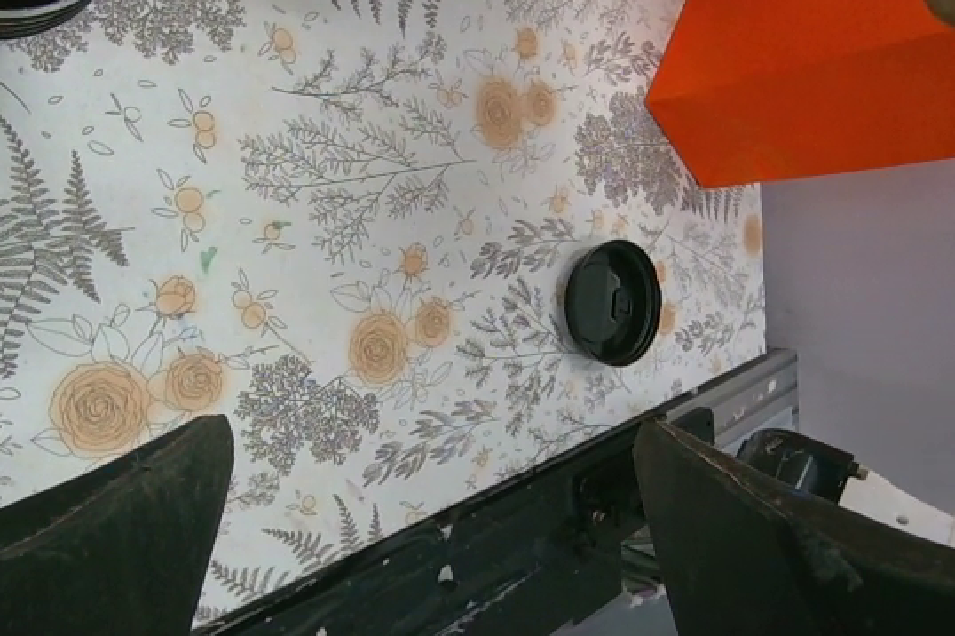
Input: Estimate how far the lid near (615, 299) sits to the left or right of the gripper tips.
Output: right: 5.1 inches
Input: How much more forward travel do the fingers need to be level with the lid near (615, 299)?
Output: 11.0 inches
